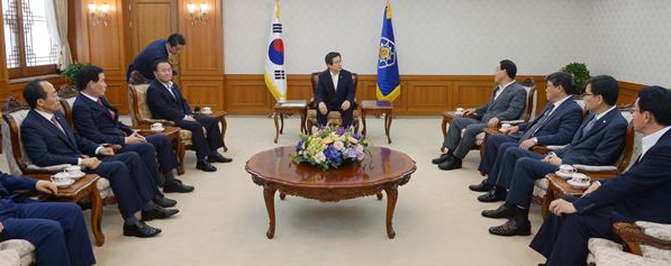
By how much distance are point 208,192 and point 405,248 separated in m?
2.24

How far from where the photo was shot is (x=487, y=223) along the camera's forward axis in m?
4.62

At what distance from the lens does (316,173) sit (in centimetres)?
434

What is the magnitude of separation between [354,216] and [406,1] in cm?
647

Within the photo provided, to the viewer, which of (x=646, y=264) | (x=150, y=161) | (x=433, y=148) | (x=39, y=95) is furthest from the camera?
(x=433, y=148)

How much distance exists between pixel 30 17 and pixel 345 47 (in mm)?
5150

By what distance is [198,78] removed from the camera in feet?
34.3

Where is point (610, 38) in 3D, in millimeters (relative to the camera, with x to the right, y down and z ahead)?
(4614, -1582, 9766)

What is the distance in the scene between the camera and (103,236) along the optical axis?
4.23 meters

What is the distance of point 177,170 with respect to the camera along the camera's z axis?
20.4ft

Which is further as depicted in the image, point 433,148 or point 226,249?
point 433,148

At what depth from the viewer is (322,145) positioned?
14.5 ft

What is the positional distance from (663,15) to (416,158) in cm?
435

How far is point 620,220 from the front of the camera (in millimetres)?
3034

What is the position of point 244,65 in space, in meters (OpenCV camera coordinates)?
(-1.66, -1.23, 10.61)

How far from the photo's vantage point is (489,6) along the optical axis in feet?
34.2

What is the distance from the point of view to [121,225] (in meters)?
4.53

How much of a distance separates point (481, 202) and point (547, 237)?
70.0 inches

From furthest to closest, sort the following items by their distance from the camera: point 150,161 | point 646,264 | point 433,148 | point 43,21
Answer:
point 43,21 → point 433,148 → point 150,161 → point 646,264

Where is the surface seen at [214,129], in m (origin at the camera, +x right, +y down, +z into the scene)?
(-1.39, -0.04, 6.69)

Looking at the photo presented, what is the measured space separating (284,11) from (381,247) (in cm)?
707

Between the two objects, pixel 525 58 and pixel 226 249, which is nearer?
pixel 226 249

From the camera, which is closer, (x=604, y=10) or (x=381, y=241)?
(x=381, y=241)
